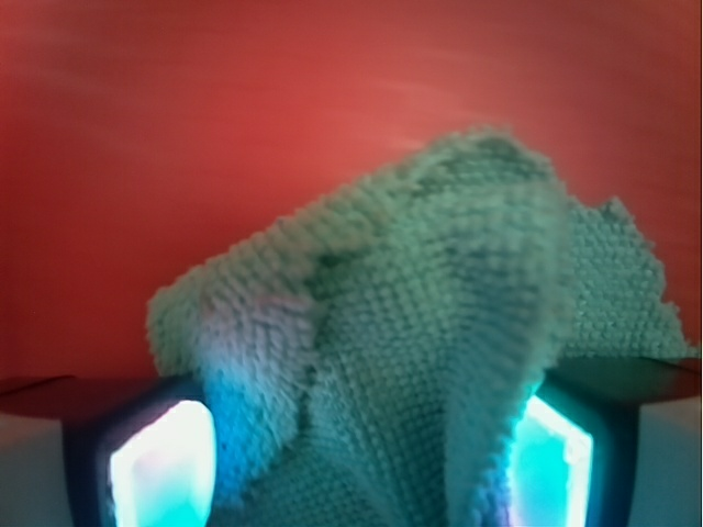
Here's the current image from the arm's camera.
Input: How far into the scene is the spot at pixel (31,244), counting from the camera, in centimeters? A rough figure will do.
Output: 7 cm
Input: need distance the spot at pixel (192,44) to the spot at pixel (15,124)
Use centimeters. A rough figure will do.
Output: 4 cm
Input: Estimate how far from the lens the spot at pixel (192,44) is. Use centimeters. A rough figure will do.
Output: 7 cm
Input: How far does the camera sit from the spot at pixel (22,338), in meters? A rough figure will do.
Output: 0.08 m
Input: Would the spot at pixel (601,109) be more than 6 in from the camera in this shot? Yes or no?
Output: No
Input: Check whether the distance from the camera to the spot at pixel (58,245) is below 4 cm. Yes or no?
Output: No
